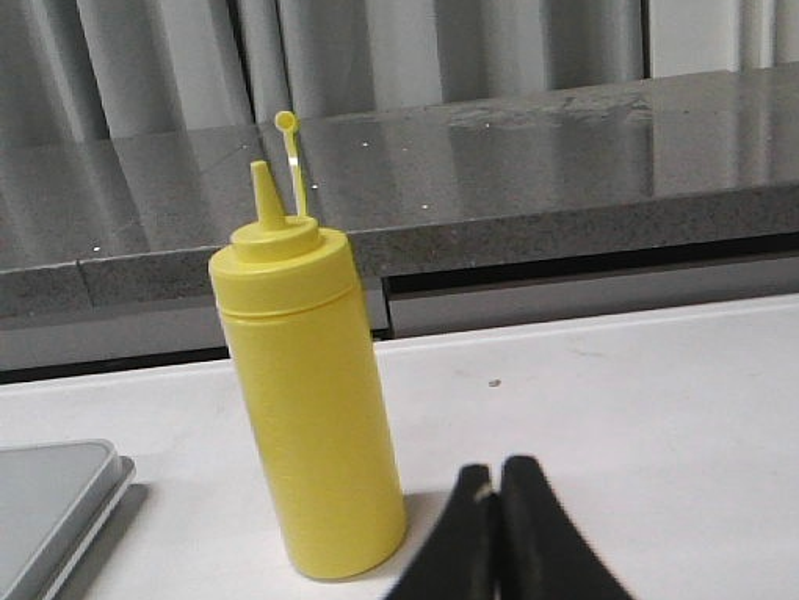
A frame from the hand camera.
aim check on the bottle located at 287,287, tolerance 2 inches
No

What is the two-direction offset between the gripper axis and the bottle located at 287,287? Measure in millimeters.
90 millimeters left / 31 millimeters down.

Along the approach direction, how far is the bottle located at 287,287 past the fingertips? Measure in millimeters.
199 millimeters forward.

